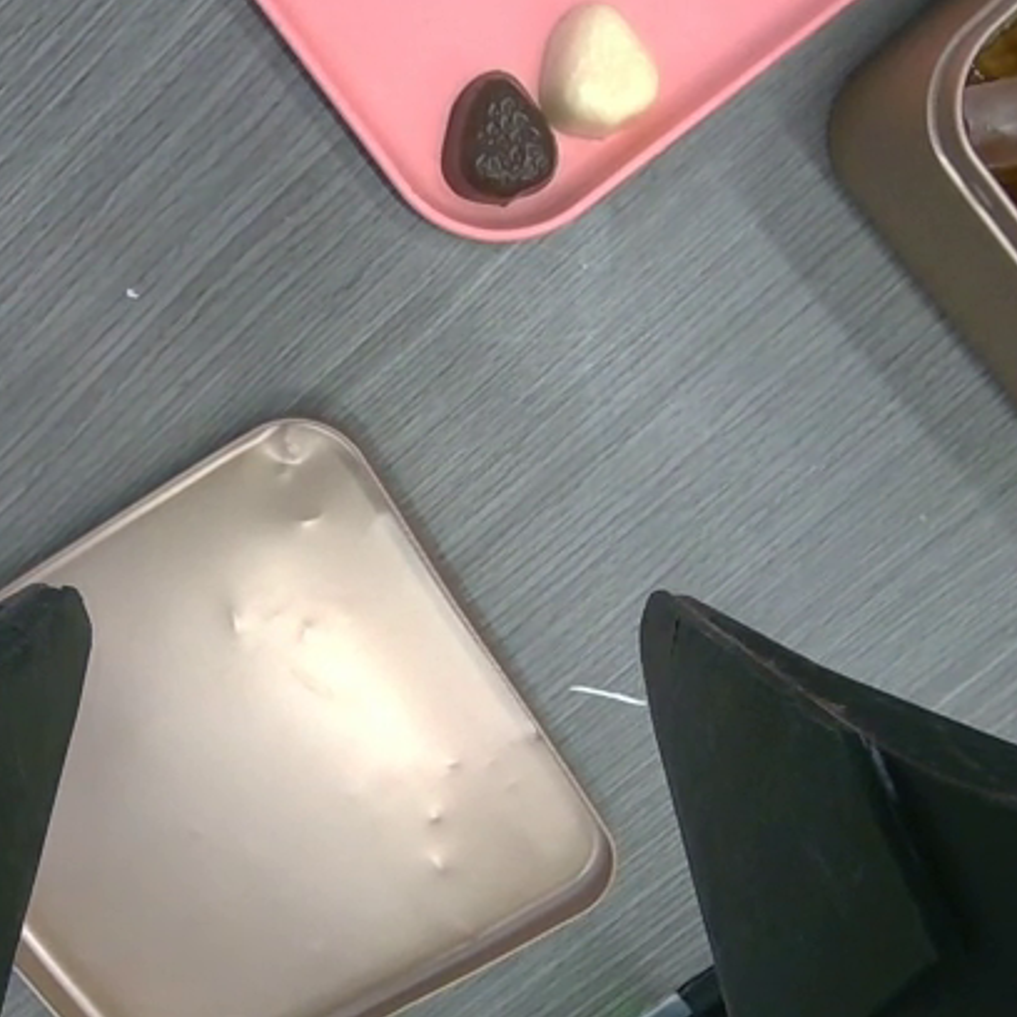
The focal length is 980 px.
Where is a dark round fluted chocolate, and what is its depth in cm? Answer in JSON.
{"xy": [499, 148], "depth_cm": 25.1}
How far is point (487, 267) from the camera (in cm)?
27.5
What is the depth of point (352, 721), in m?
0.305
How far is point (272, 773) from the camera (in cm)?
30.9
